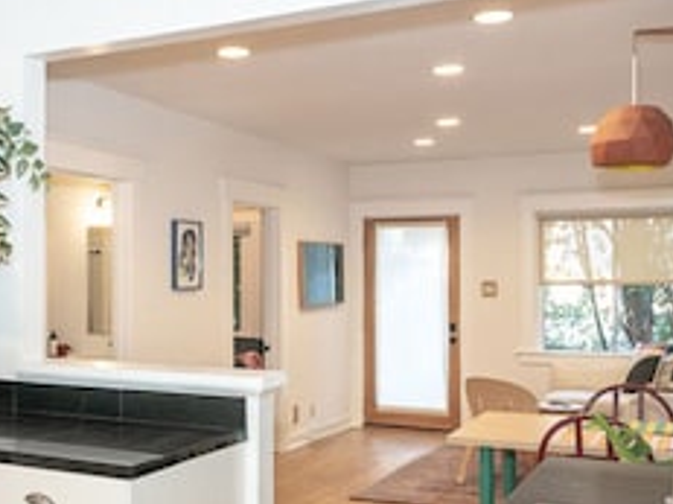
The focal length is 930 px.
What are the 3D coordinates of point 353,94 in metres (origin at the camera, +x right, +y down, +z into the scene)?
(0.07, -0.87, 5.41)

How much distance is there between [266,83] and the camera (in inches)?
198

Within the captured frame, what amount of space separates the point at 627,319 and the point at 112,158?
15.3ft

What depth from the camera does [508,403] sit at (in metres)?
6.19

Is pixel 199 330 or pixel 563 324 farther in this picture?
pixel 563 324

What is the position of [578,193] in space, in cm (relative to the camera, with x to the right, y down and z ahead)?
(191, -44, 786)

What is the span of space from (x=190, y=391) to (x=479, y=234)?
5733 millimetres

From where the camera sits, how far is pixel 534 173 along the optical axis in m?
8.02

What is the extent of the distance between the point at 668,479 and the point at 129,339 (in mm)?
3583

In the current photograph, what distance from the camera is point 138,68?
456 cm

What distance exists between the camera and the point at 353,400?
8400 mm

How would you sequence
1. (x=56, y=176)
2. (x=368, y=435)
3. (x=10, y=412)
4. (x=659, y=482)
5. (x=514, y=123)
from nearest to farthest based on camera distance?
(x=659, y=482) → (x=10, y=412) → (x=56, y=176) → (x=514, y=123) → (x=368, y=435)

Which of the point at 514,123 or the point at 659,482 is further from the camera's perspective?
the point at 514,123

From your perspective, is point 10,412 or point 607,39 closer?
point 10,412

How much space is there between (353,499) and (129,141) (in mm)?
2499

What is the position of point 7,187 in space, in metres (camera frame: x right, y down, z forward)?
(-1.11, -0.21, 3.04)

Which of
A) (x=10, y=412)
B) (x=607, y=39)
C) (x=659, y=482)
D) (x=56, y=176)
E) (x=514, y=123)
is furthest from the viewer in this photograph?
(x=514, y=123)

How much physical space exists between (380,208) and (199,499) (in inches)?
244

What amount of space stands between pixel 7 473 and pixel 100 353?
177 inches

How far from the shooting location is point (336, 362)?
8.12 meters

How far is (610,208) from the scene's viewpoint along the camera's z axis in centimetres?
782

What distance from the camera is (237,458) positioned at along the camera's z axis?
2.64 m

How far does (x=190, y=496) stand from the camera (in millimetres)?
2393
